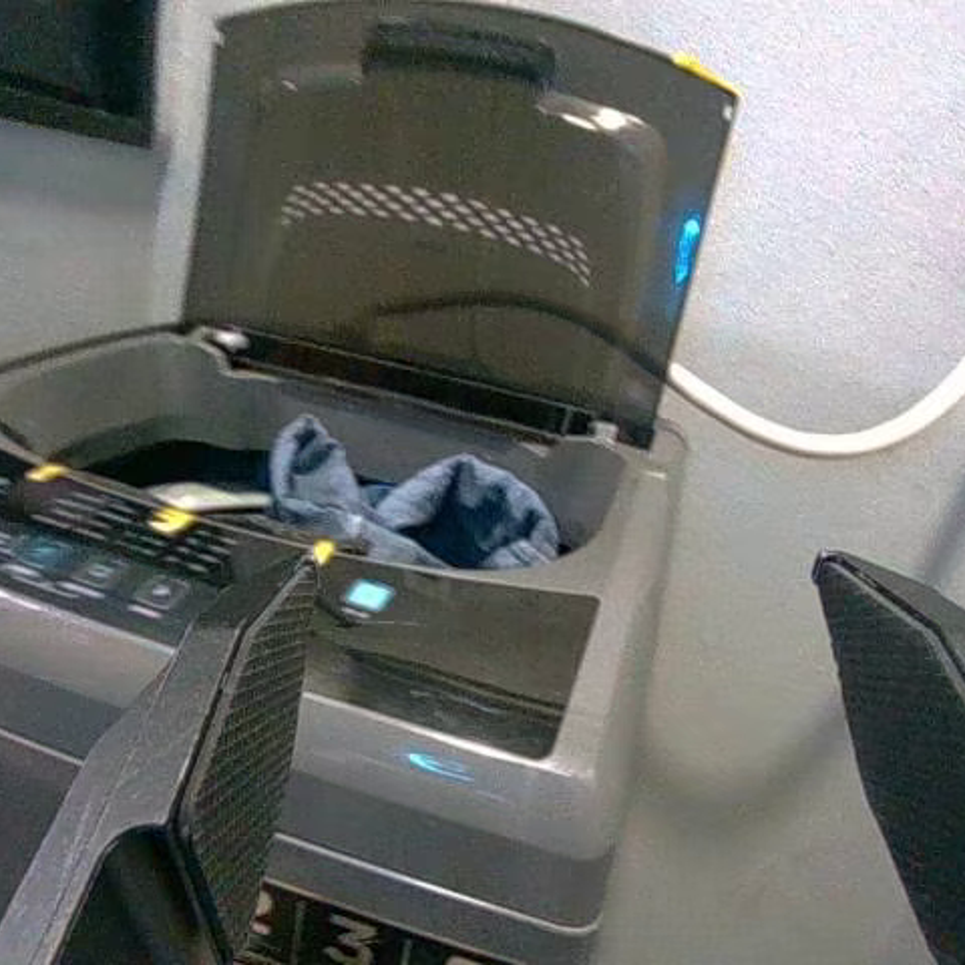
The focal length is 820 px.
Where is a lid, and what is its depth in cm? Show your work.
Pixel: (455, 189)
Opposite edges: (209, 136), (692, 261)
Size in pixels = sqrt((692 - 209)^2 + (261 - 136)^2) = 499 px
Real size ≈ 41.3 cm
Depth = focal length * real size / size in pixels = 820 * 41.3 / 499 = 67.9 cm
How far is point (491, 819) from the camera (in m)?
0.270
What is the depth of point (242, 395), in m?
0.694
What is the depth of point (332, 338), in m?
0.712
